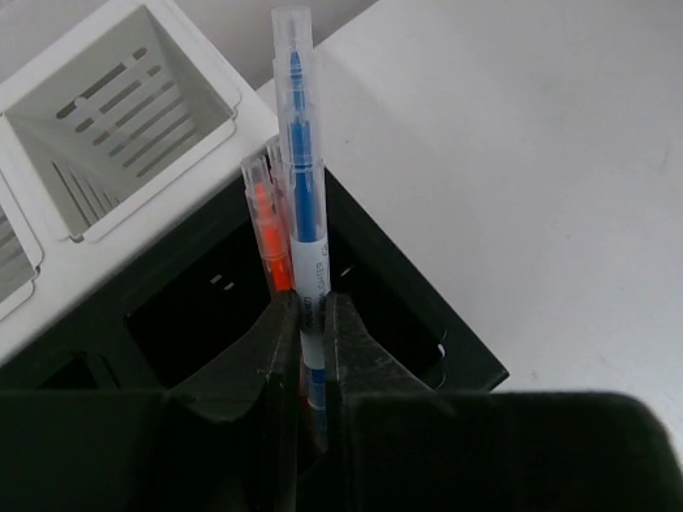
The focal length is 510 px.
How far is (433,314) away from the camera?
0.488 feet

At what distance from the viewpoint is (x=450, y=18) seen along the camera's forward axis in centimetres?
33.2

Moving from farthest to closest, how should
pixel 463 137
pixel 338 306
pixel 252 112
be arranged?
pixel 463 137 > pixel 252 112 > pixel 338 306

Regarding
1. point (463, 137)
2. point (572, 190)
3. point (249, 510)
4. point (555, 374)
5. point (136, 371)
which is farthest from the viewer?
point (463, 137)

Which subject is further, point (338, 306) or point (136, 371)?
point (136, 371)

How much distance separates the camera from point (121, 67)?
0.736 ft

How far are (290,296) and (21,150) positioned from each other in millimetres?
139

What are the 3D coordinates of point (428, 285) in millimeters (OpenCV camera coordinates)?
(26, 9, 152)

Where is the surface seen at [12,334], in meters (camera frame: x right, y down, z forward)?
(-0.115, 0.027, 0.176)

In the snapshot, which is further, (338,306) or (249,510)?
(338,306)

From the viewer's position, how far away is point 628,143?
0.933ft

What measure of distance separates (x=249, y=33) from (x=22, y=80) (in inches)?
6.90

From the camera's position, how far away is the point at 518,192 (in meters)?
0.289

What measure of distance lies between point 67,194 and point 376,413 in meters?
0.210

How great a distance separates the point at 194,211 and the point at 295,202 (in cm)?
6.7

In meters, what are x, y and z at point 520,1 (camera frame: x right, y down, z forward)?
(0.116, -0.164, 0.325)

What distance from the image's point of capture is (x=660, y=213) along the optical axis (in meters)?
0.270

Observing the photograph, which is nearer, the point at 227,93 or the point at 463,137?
the point at 227,93

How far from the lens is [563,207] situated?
0.922 ft

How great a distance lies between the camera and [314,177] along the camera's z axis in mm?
126

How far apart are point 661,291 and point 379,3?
0.825 feet

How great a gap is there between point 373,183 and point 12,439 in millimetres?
283

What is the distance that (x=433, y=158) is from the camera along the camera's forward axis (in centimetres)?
30.5
